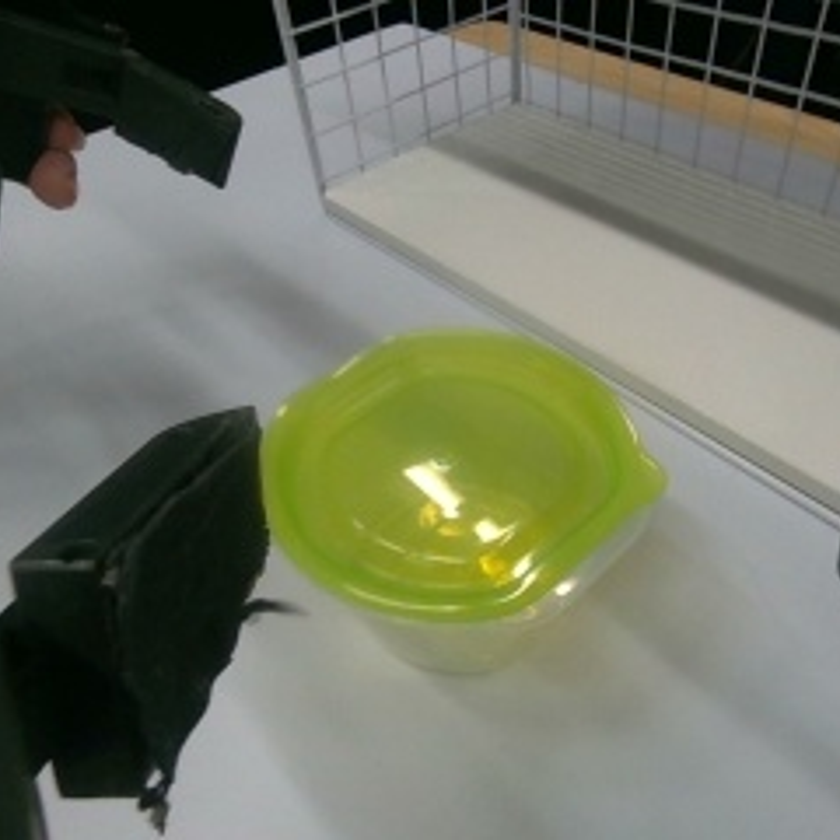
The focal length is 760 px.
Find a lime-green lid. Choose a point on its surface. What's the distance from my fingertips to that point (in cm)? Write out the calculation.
Where the fingertips would meet: at (538, 463), depth ≈ 11.2 cm
Lime-green lid: at (460, 470), depth ≈ 21.4 cm
Ahead = object depth - fingertip depth = 21.4 - 11.2 = 10.2 cm
Right of the fingertips ≈ -1.4 cm
Down from the fingertips ≈ 0.8 cm
Straight-line distance = √(ahead² + right² + down²) = √(10.2² + (-1.4)² + 0.8²) = 10.3 cm
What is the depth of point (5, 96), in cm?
22.6
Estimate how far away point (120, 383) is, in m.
0.336
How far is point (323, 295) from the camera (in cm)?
37.3
